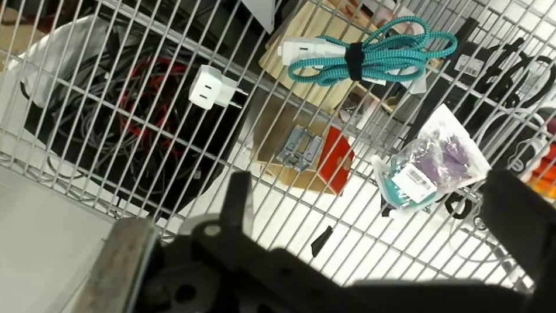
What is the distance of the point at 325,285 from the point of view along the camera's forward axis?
8.9 cm

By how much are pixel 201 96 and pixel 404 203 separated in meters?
0.27

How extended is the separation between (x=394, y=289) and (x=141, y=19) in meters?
0.50

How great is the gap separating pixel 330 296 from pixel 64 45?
2.023ft

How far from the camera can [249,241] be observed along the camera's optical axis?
0.373ft

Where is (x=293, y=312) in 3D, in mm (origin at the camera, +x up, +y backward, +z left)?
(-30, -83, -3)

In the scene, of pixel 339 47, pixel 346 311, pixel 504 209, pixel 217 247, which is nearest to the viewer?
pixel 346 311

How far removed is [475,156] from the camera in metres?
0.50

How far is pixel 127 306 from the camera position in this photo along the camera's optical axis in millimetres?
90

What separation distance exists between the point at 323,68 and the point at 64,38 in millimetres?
366

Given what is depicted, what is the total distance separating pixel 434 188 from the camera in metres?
0.50

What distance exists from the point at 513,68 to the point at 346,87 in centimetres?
49.1

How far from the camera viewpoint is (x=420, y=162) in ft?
1.64

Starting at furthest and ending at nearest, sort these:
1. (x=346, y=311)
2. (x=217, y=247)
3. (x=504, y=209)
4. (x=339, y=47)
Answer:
(x=339, y=47) → (x=504, y=209) → (x=217, y=247) → (x=346, y=311)

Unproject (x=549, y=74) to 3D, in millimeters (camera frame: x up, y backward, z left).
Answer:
(193, -984, -638)

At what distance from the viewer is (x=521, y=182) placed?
0.14 metres

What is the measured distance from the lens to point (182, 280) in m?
0.11

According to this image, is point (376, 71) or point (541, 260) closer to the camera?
point (541, 260)

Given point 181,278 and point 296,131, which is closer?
point 181,278

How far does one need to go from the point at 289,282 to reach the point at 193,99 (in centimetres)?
42.9

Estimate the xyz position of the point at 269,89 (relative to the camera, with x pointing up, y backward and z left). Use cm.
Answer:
(8.3, -52.8, 1.1)

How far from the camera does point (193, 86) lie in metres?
0.50

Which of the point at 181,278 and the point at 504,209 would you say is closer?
the point at 181,278
